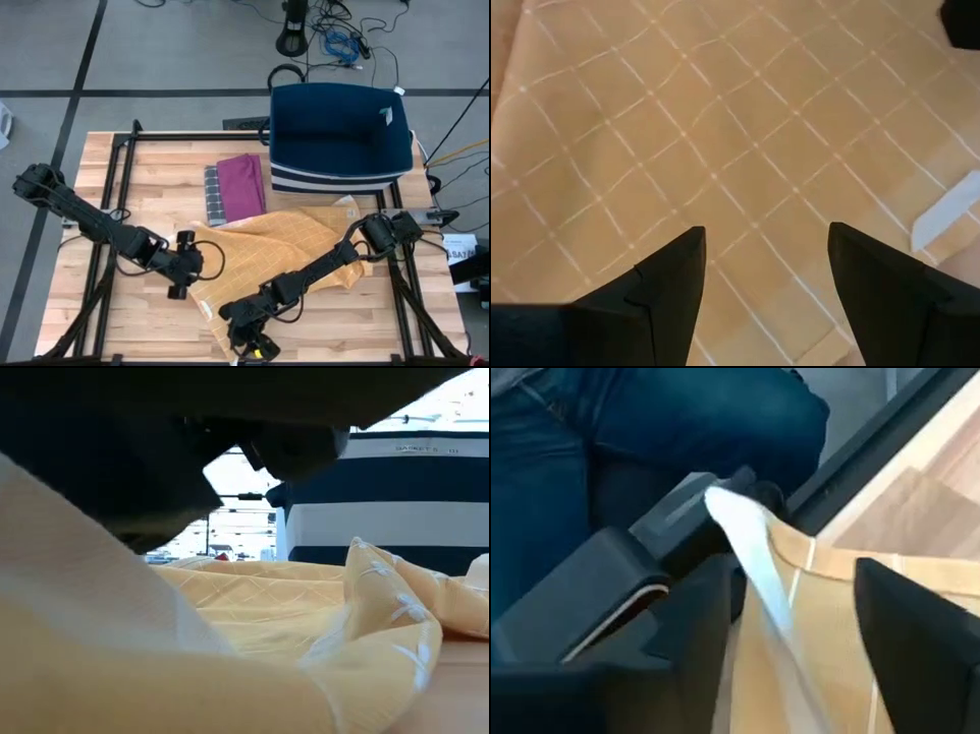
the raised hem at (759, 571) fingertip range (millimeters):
14
